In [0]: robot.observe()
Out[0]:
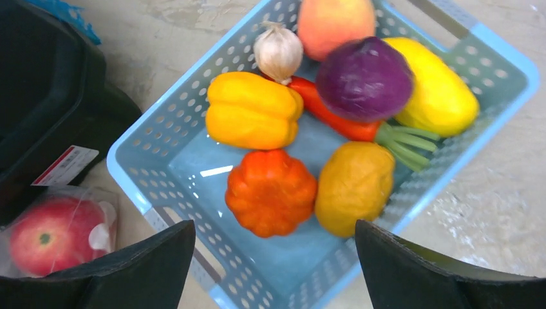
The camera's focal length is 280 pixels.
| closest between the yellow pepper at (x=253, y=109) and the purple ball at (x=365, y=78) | the purple ball |
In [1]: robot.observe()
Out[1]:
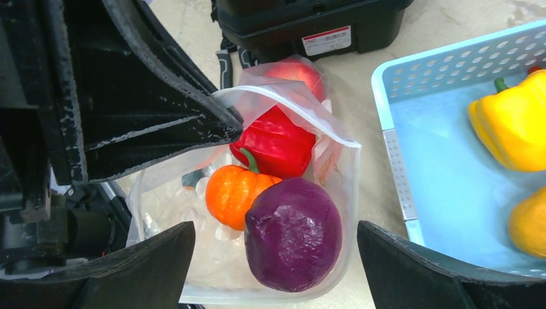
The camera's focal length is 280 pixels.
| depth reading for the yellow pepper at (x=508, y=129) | 0.24 metres |
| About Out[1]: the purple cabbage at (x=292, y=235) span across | 0.06 metres |
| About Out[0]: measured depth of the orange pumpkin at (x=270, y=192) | 0.24 metres |
